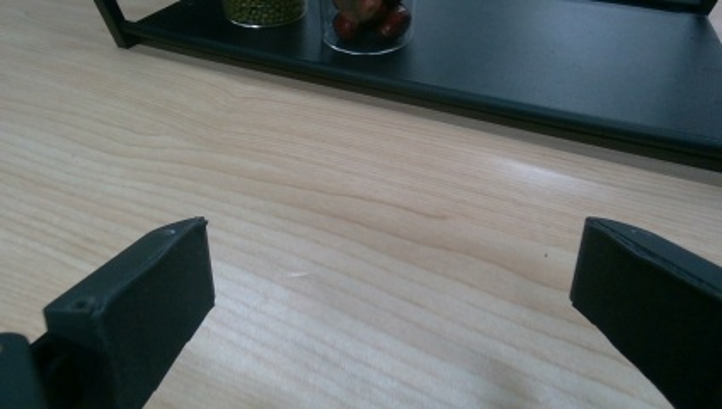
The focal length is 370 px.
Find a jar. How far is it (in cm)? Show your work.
Location: (366, 26)
Endpoints: (322, 27), (412, 27)
Size in the image = 412 − 322 = 90 px
True size ≈ 5.9 cm
Depth = focal length × true size / size in the image = 370 × 5.9 / 90 = 24.3 cm
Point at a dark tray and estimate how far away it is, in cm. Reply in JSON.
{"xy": [595, 72], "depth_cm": 22.1}
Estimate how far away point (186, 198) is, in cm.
16.6
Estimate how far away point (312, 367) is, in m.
0.115
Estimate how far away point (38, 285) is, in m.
0.136
